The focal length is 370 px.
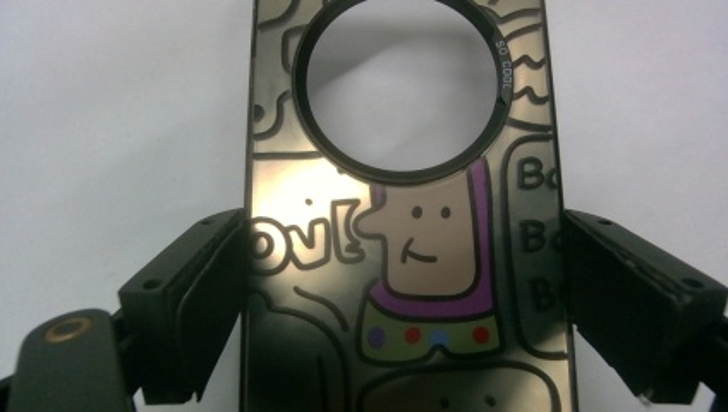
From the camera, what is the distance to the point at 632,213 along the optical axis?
117 millimetres

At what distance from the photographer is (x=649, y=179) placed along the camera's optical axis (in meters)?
0.119

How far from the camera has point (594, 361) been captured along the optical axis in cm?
10.5

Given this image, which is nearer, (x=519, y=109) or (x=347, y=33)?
(x=519, y=109)

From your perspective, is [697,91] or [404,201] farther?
[697,91]

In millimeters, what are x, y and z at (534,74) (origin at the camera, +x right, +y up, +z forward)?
(41, 32, 89)

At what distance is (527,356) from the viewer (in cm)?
8.1

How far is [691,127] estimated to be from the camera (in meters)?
0.123

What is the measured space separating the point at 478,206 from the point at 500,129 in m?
0.019

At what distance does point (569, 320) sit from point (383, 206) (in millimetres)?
48

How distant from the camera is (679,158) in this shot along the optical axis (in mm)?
120

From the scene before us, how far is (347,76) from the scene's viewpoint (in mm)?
122

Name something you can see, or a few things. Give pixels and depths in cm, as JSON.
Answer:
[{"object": "flat cartoon-printed phone case", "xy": [404, 213], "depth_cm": 8.4}]

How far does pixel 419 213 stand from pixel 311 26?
0.053 meters

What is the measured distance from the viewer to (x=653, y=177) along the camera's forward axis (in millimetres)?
119

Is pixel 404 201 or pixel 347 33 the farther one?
pixel 347 33

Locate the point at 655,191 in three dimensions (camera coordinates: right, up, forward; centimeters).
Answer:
(9.3, 0.5, 11.8)

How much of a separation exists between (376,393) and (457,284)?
0.096ft
